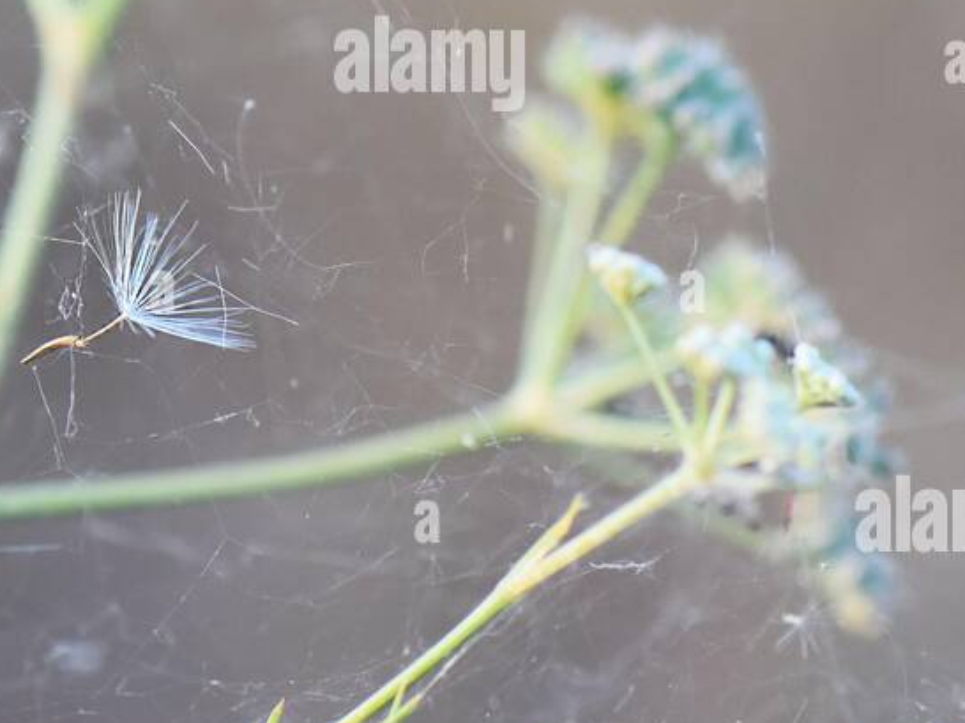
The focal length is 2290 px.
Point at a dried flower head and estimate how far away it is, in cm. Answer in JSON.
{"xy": [668, 94], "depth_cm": 14.0}
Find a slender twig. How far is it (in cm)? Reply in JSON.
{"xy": [416, 669], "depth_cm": 12.8}
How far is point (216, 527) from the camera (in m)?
0.211
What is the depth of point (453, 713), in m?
0.205
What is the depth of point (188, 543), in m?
0.212
